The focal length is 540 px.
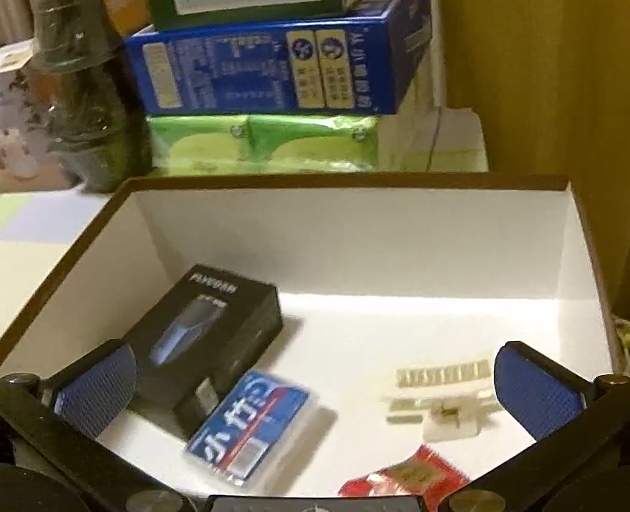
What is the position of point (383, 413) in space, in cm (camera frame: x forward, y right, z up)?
(36.3, 4.6, -10.7)

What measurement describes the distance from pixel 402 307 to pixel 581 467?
37.1 centimetres

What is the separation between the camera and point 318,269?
0.441 m

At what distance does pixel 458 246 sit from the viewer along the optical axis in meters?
0.396

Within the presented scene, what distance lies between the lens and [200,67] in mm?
517

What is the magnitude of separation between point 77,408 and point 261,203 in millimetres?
323

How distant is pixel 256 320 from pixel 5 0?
166.3 centimetres

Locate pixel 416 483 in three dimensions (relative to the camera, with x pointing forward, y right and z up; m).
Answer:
(0.292, 0.057, -0.130)

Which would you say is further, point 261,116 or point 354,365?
point 261,116

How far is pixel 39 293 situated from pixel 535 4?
24.13 inches

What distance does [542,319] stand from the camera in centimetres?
39.7

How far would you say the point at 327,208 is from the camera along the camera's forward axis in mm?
400

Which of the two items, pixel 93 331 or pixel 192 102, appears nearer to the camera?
pixel 93 331

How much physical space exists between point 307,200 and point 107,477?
345 millimetres

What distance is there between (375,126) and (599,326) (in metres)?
0.292

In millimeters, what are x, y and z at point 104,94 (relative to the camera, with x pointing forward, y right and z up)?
(578, -241, 181)

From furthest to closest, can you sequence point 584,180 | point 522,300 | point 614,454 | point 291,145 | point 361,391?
point 584,180
point 291,145
point 522,300
point 361,391
point 614,454

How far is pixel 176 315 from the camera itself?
403mm

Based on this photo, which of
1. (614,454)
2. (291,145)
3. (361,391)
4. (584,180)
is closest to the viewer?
(614,454)

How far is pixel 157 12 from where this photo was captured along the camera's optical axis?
19.54 inches

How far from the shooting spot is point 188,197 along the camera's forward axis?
0.426 metres

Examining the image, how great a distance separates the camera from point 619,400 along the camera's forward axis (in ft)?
0.261

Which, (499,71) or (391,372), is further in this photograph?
(499,71)
